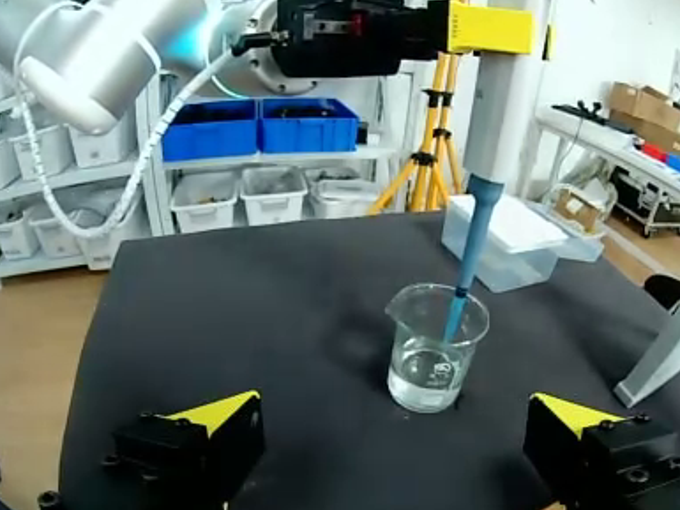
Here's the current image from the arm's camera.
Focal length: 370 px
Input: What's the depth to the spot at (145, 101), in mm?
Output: Approximately 1300 mm.
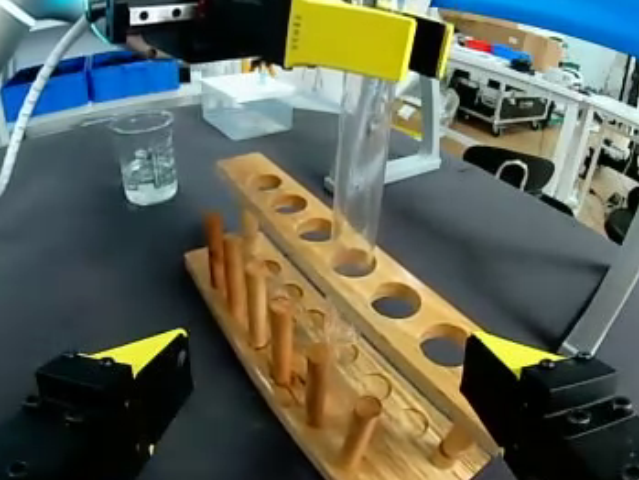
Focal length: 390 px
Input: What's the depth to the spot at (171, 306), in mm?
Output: Approximately 262 mm.
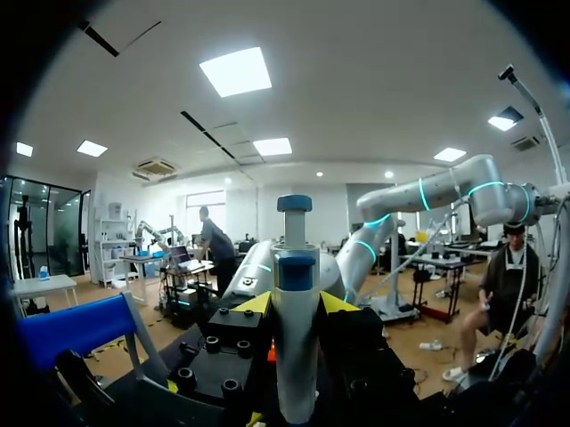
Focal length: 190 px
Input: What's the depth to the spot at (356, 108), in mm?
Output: Approximately 2032 mm.
